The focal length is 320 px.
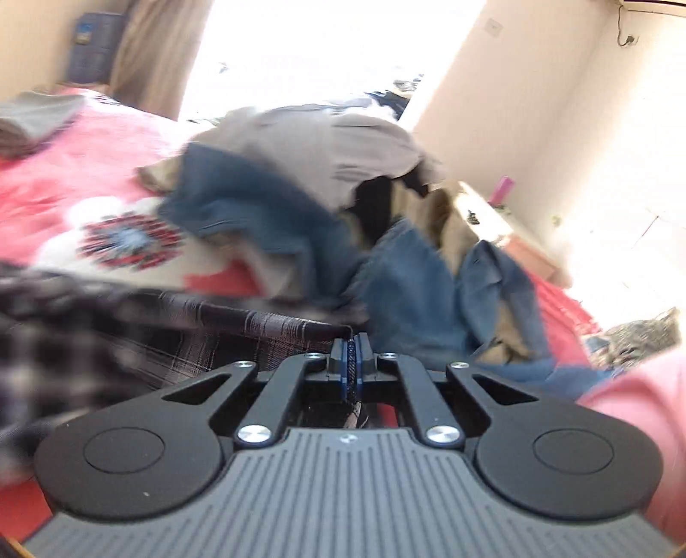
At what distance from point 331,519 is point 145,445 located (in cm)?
4.1

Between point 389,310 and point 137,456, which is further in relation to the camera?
point 389,310

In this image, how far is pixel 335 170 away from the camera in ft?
1.049

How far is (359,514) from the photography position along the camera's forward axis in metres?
0.042

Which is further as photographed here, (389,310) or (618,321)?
(618,321)

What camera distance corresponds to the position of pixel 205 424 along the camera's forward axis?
0.061 m

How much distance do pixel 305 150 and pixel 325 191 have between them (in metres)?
0.051

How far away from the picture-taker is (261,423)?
0.212ft

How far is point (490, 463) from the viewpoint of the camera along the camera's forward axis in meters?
0.050

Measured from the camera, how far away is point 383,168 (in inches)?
13.16

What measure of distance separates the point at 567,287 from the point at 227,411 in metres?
1.403

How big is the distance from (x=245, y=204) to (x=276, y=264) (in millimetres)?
75

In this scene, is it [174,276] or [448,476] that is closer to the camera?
[448,476]

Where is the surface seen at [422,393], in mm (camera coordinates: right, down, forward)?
(19, 25, 78)

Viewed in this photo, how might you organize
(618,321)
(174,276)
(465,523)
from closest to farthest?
(465,523) → (174,276) → (618,321)

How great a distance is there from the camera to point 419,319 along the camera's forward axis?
324mm

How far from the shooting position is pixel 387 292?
0.319 meters

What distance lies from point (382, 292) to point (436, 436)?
0.262 m

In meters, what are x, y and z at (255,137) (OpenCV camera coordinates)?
(-0.105, -0.177, 0.312)

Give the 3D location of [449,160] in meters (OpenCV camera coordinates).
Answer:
(0.541, -0.734, 1.549)

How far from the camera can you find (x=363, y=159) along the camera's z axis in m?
0.327

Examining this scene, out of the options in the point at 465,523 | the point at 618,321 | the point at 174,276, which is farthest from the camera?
the point at 618,321

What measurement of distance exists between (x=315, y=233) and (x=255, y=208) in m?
0.072
